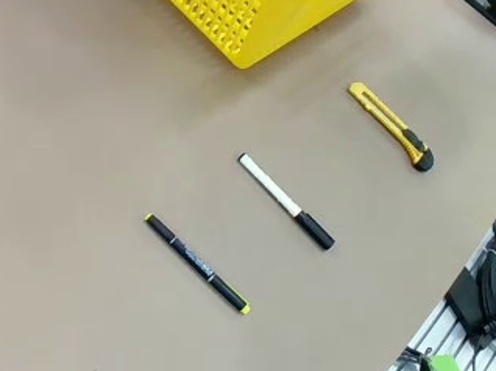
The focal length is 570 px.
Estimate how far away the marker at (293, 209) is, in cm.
61.0
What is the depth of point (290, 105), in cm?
65.8
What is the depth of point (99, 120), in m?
0.570
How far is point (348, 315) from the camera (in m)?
0.577
